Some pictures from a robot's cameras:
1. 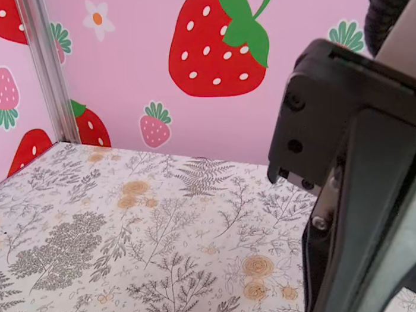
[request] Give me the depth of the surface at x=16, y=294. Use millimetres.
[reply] Approximately 467 millimetres
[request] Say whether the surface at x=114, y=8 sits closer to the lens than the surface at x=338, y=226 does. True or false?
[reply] False
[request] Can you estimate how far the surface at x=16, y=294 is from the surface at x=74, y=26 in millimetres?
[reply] Approximately 483 millimetres
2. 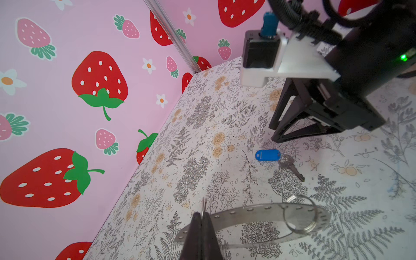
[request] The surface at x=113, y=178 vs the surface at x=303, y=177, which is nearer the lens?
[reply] The surface at x=303, y=177
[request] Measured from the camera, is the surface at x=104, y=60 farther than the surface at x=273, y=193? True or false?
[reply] True
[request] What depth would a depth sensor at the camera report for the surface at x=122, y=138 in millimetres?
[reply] Approximately 574 millimetres
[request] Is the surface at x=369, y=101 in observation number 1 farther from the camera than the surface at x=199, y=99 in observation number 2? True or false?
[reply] False
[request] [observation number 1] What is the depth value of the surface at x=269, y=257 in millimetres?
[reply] Approximately 487 millimetres
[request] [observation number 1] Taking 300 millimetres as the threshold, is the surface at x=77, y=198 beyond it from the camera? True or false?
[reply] True
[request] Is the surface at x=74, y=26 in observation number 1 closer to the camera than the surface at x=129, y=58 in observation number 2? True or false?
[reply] False
